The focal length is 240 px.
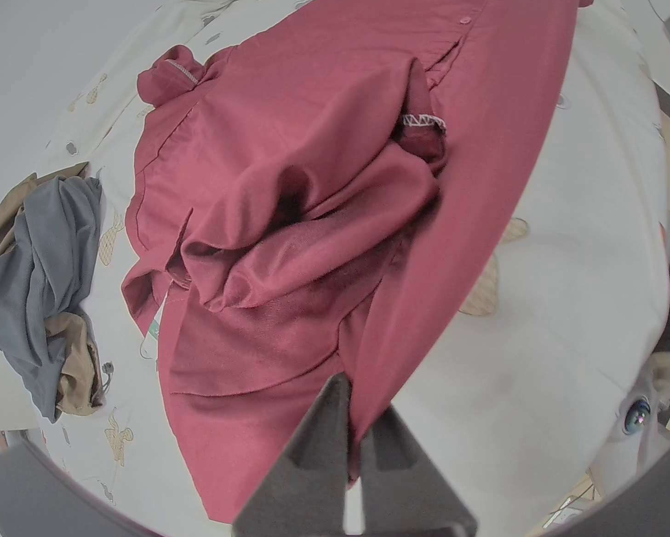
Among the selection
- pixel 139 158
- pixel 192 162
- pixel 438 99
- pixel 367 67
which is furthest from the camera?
pixel 139 158

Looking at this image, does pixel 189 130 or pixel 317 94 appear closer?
pixel 317 94

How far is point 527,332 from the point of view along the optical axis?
113 mm

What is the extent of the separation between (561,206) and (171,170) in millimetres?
352

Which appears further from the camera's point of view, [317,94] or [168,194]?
[168,194]

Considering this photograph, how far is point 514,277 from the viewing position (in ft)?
0.396

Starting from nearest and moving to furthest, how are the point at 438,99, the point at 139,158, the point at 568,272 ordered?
the point at 568,272 → the point at 438,99 → the point at 139,158

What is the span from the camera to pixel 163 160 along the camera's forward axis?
0.226 m

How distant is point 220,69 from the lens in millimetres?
229

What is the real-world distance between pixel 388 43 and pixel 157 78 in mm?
295

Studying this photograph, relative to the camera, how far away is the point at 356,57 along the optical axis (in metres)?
0.170

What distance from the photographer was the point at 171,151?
22.4cm

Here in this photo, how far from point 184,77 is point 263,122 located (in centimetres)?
18.9

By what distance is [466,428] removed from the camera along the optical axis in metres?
0.112

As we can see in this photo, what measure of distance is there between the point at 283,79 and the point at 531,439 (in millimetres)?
353

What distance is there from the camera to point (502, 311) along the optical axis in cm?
12.0

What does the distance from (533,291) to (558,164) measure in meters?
0.100

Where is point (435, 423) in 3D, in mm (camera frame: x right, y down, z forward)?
(57, 91, 118)

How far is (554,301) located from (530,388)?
0.055 metres

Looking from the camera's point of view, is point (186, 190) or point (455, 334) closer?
point (455, 334)

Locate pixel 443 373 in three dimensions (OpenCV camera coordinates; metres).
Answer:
(0.062, 0.061, 0.123)

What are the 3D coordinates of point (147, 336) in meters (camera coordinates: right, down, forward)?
(-0.161, 0.060, 0.172)

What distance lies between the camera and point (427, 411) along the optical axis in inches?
4.79
